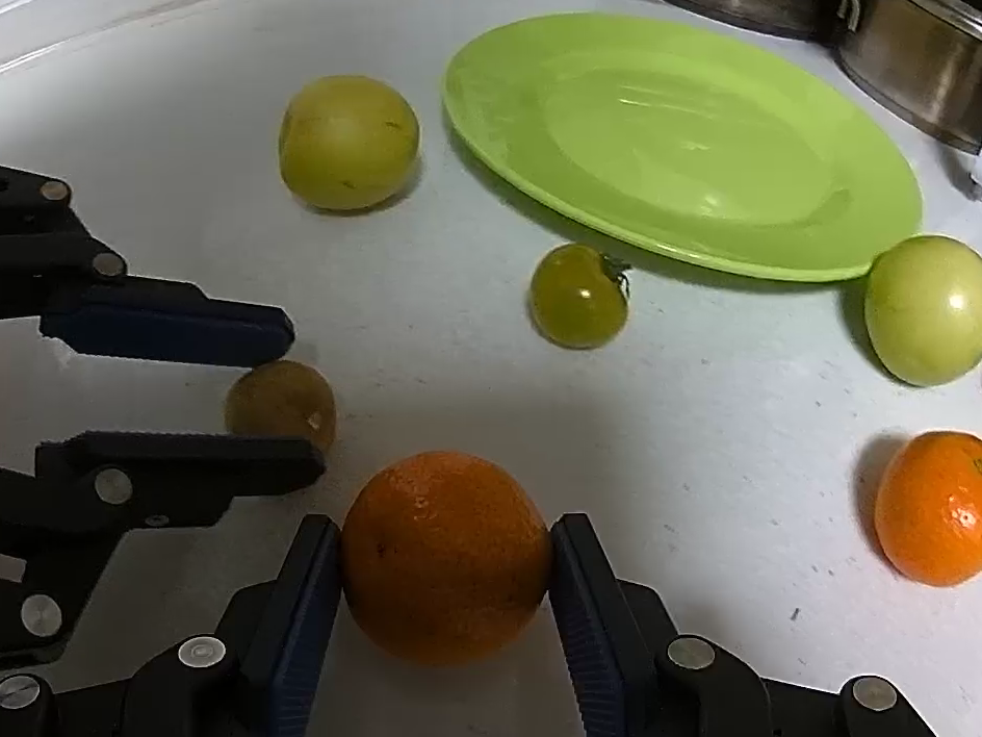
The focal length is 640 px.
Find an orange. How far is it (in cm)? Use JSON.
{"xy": [443, 536], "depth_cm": 10.2}
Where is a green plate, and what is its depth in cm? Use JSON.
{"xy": [686, 142], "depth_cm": 25.6}
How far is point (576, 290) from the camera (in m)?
0.171
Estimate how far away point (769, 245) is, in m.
0.197
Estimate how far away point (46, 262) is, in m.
0.117
